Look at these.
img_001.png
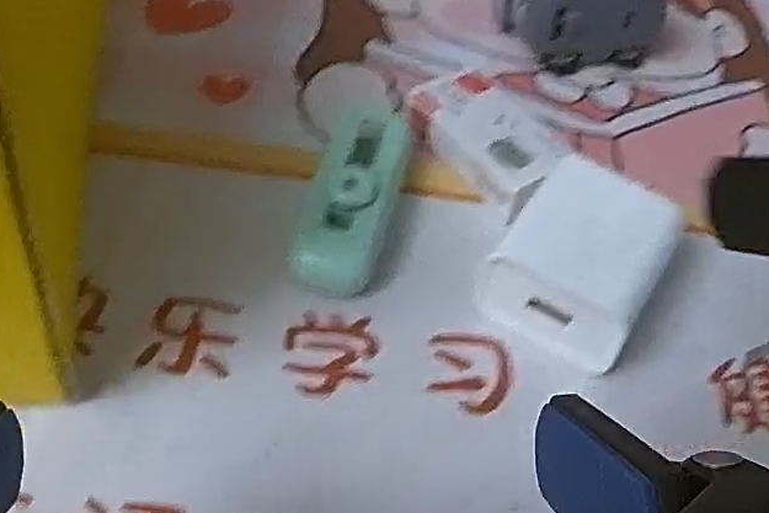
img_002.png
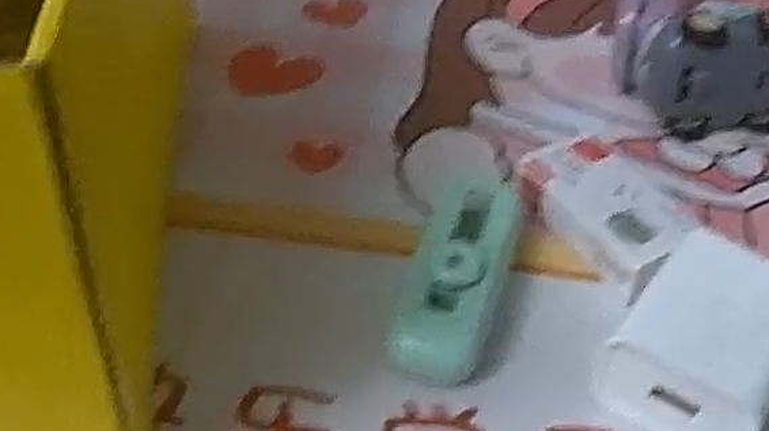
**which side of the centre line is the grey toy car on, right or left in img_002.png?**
right

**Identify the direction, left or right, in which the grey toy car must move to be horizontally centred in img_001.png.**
left

